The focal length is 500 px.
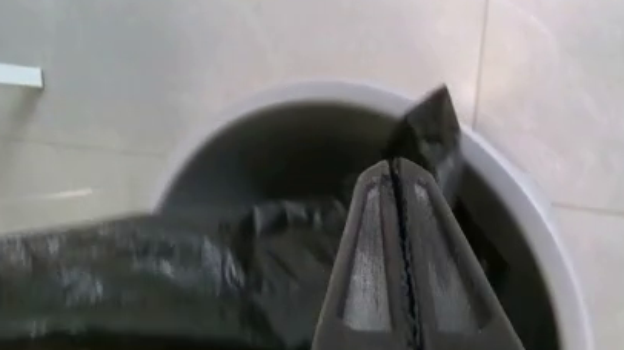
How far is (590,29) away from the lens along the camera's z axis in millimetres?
360

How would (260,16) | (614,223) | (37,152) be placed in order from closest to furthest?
(614,223) < (260,16) < (37,152)

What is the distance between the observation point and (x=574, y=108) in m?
0.369

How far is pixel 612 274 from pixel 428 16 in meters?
0.250

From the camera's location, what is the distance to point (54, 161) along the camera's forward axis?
65.1cm

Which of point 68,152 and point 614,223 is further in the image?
point 68,152

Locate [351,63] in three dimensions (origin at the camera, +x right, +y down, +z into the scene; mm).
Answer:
(36, -97, 438)

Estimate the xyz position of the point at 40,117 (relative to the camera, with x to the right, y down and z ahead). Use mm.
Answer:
(-339, -72, 662)

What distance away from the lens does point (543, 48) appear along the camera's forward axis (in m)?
0.377

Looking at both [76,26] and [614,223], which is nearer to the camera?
[614,223]

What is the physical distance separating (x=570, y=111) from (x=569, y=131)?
0.015 meters

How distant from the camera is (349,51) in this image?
0.439m

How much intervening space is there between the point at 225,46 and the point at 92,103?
8.08 inches

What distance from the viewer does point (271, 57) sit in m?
0.479

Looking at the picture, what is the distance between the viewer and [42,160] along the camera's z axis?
0.663 meters

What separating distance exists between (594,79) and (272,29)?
283mm

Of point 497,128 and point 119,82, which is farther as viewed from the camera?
point 119,82

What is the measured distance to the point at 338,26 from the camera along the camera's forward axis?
0.445m

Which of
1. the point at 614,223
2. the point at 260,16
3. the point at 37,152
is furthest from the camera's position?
the point at 37,152

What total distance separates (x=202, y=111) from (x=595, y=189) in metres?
0.374

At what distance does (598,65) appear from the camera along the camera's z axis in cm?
36.0

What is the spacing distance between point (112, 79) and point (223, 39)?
16.6 centimetres

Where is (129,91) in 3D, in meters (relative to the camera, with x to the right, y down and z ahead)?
(-0.201, -0.093, 0.580)
